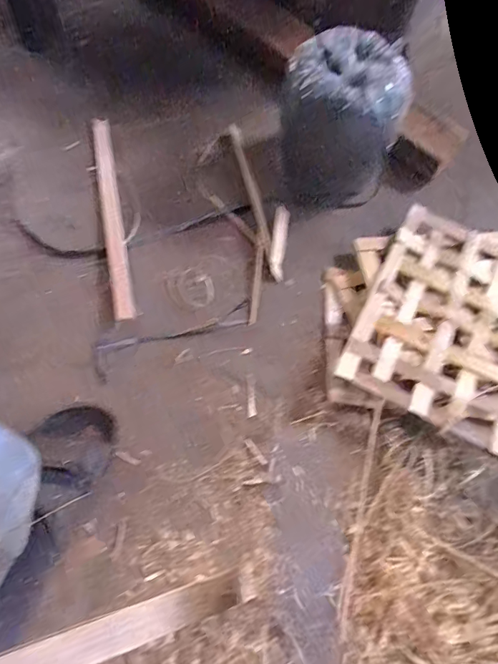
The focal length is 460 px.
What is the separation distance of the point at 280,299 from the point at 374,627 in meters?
0.421

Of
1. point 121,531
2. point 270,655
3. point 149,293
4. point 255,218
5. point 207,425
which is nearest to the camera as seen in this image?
point 270,655

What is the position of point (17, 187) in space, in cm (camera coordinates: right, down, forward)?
(-37.5, -23.5, 74.7)

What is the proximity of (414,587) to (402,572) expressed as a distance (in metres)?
0.019

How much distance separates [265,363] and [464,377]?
26.0 cm

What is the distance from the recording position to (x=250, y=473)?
57.2 centimetres

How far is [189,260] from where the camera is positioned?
0.693m

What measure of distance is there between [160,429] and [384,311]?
34.3cm

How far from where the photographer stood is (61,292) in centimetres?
66.6

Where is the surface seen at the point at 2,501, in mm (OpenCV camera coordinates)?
(-210, 145, 394)

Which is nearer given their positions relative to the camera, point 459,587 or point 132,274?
point 459,587

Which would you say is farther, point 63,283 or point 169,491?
point 63,283

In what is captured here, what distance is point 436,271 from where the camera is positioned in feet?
2.261

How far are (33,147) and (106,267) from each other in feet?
0.988

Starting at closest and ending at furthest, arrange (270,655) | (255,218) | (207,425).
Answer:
(270,655) → (207,425) → (255,218)

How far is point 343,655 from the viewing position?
0.476 m

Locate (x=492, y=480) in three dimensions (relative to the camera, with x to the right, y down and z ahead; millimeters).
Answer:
(307, 187, 582)

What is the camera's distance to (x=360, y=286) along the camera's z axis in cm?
69.4

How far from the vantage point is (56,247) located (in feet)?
2.309

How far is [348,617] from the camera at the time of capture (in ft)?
1.627

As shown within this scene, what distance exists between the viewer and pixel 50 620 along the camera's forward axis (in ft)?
1.581

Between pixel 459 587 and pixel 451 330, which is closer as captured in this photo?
pixel 459 587

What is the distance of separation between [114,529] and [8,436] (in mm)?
189
